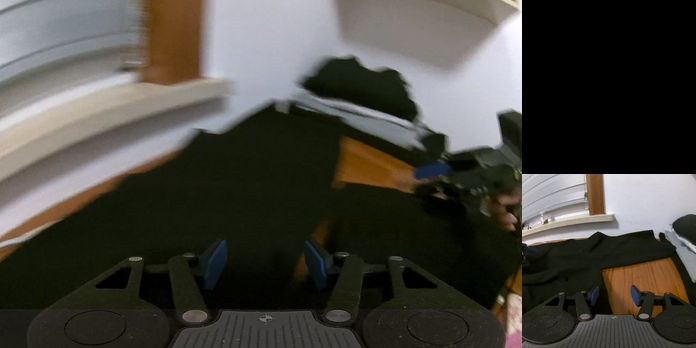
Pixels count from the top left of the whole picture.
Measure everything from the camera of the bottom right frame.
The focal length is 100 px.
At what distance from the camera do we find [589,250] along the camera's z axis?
36.3 cm

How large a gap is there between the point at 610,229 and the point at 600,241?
87 mm

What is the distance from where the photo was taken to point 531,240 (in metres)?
0.562

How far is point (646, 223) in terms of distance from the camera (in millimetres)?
413

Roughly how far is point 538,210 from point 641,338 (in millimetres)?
781

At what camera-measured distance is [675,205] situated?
0.334 metres

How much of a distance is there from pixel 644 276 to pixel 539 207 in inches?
28.84

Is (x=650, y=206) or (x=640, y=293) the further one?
(x=650, y=206)

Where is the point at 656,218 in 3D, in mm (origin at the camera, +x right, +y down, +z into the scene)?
(212, -198, 390)

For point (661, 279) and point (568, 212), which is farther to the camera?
point (568, 212)

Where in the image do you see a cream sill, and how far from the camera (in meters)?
(569, 220), 0.419 meters

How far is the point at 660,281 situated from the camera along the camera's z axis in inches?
8.57

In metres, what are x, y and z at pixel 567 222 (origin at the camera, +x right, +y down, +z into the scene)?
(-0.197, -0.185, 0.423)

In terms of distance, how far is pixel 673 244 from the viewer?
320 mm

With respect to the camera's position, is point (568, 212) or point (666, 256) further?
point (568, 212)

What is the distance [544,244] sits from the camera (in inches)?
18.40

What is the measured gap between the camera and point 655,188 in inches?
12.45

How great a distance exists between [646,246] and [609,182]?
322 millimetres
